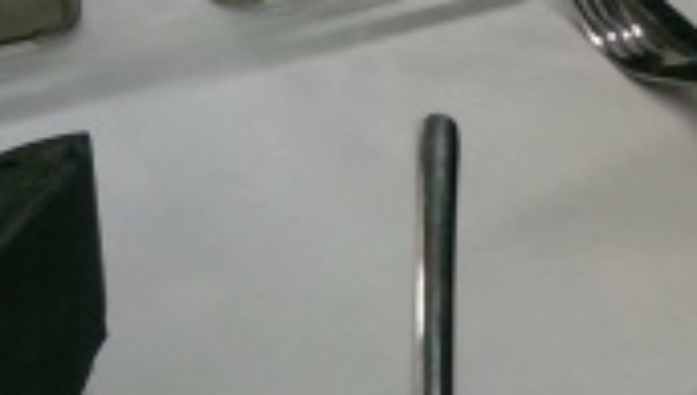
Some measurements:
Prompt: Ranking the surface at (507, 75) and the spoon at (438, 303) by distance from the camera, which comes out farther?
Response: surface at (507, 75)

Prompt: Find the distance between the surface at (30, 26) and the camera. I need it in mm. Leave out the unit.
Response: 216

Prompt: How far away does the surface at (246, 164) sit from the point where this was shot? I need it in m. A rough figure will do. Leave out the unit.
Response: 0.21

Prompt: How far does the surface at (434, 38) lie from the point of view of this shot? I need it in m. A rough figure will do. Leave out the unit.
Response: 0.26

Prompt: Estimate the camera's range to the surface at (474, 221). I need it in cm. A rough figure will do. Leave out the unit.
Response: 21

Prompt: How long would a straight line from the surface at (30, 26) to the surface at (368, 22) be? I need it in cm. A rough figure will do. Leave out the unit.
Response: 10

